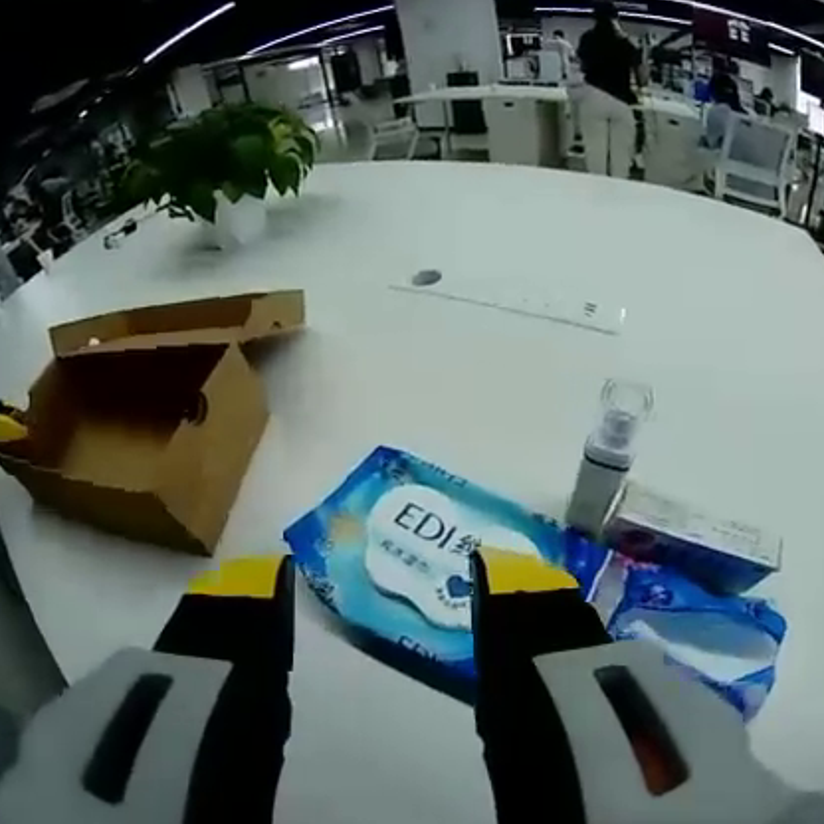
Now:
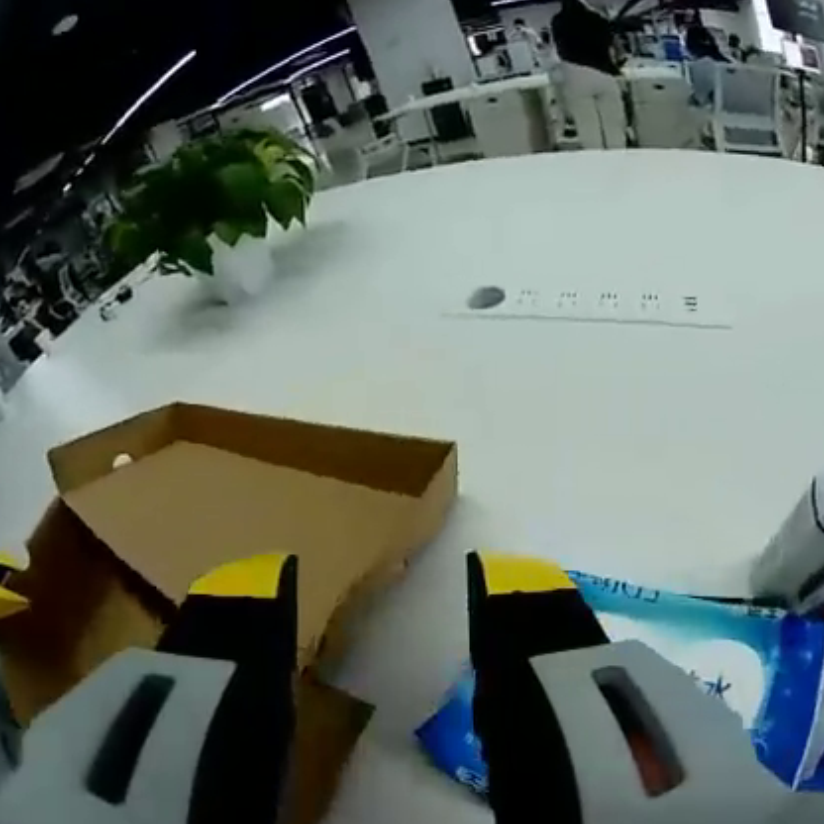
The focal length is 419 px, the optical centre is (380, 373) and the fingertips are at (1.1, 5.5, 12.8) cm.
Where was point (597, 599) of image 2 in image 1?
[424, 477]
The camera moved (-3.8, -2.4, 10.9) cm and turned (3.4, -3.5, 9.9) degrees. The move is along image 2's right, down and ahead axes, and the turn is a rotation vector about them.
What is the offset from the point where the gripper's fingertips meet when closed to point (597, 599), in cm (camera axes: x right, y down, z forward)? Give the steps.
Same point in image 1: (424, 477)
Lens distortion: too large to triangulate
Depth ~ 14.7 cm
Right of the camera ~ 9.6 cm
Down from the camera ~ 10.0 cm
From the fingertips = (right, down, depth) - fingertips = (9.6, 10.0, 14.7) - (1.1, 5.5, 12.8) = (8.5, 4.5, 1.9) cm
If I closed now, would that point be between the fingertips? no
